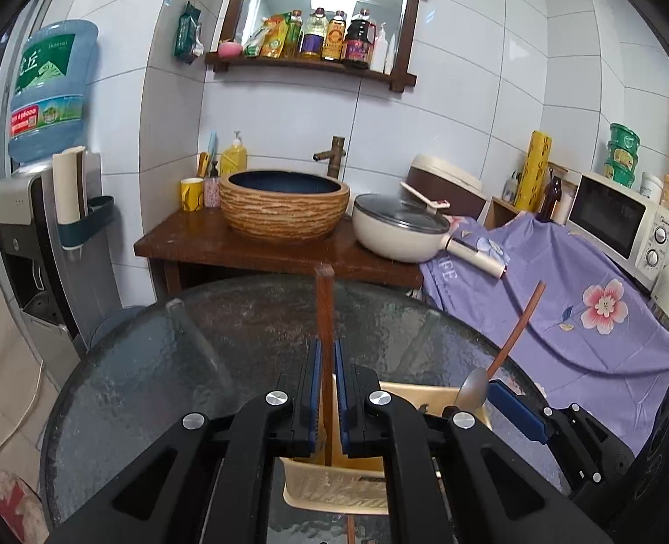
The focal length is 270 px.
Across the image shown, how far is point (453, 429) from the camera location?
2.32 inches

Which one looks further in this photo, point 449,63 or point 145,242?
point 449,63

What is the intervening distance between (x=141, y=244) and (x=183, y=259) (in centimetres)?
13.9

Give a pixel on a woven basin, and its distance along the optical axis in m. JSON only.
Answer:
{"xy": [284, 209], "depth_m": 0.611}

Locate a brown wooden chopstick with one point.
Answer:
[324,306]

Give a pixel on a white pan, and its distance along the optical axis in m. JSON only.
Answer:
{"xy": [401, 233], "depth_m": 0.642}

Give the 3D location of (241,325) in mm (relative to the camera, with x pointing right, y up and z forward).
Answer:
(-153, -87, 421)

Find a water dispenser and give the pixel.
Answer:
[44,165]

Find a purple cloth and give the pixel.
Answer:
(572,297)

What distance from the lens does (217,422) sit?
0.065 m

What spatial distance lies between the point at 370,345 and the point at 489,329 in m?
0.399

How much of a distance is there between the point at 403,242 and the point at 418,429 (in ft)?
2.044

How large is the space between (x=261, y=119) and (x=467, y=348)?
96.8 centimetres

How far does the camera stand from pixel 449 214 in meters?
0.829

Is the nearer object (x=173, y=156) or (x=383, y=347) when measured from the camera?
(x=383, y=347)

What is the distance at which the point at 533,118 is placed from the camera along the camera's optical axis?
0.857 metres

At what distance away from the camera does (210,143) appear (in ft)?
2.764

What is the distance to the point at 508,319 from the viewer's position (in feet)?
1.986

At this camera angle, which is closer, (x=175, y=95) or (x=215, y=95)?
(x=175, y=95)

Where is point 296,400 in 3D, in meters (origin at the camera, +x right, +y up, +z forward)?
(-0.012, -0.040, 0.077)

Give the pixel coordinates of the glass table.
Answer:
[163, 377]

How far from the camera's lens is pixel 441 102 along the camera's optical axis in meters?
0.855

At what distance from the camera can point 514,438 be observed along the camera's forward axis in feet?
0.914
